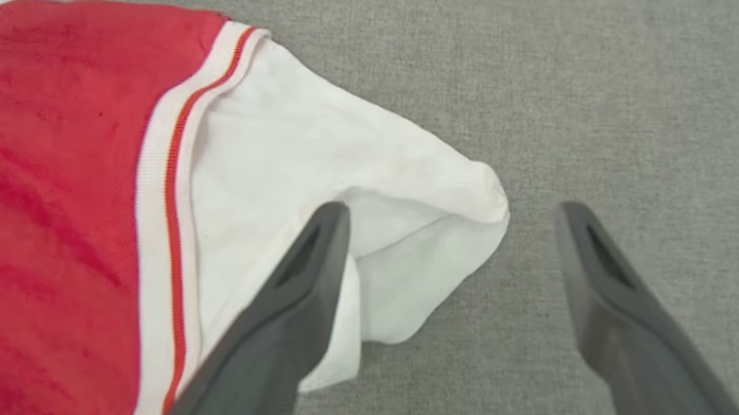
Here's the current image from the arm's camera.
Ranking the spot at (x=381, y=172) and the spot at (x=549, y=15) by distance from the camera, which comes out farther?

spot at (x=549, y=15)

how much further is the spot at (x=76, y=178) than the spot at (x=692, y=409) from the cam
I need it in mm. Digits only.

125

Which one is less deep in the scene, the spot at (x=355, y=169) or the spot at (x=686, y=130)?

spot at (x=355, y=169)

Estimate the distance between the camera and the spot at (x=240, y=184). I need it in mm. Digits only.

187

